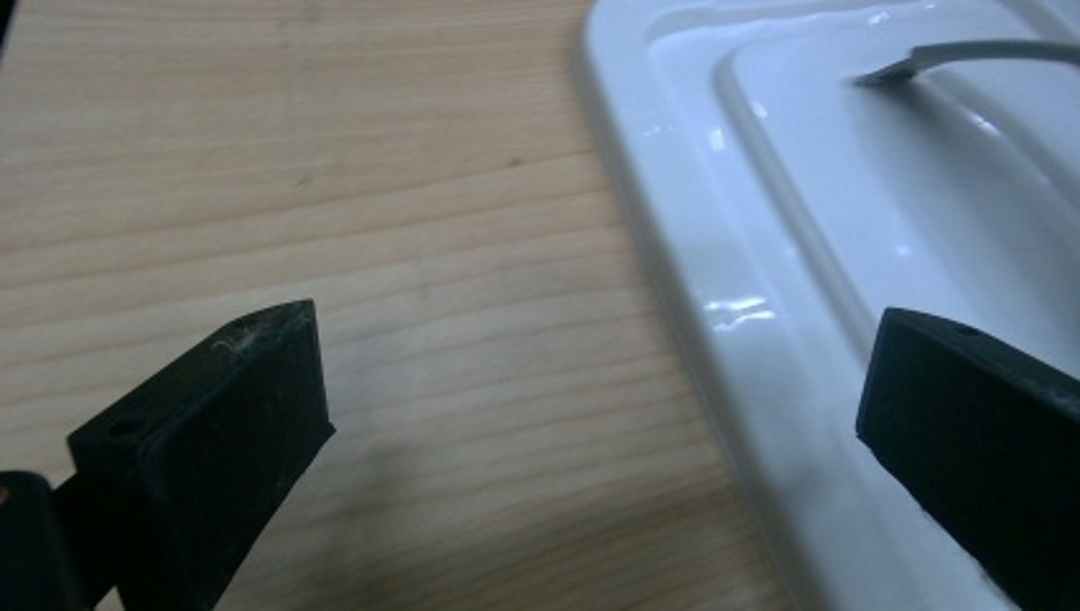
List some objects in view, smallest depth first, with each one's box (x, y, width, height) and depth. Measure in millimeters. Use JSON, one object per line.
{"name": "white plastic tray", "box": [581, 0, 499, 611], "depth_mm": 146}
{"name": "gray utensil", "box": [853, 41, 227, 46], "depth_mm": 162}

